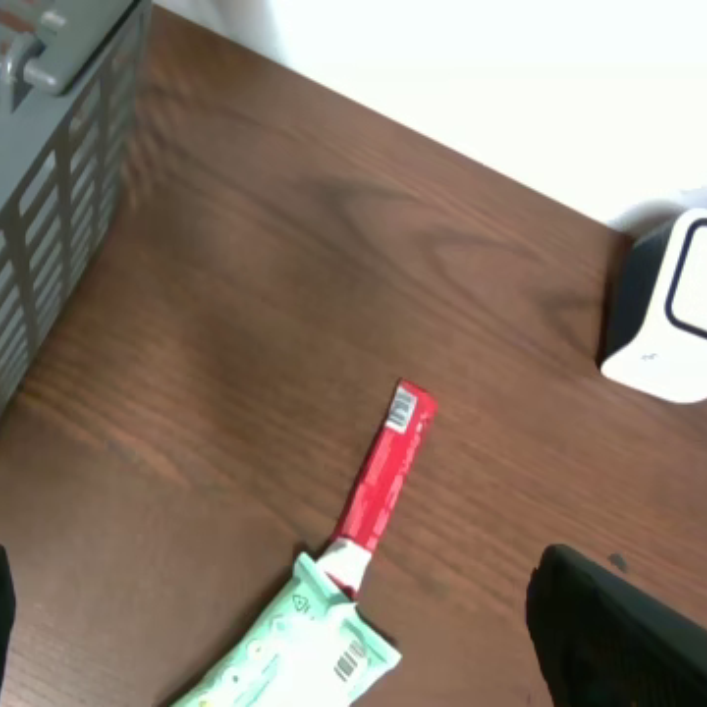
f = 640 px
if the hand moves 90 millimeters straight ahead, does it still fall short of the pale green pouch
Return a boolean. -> True
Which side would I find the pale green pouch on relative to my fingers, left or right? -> Right.
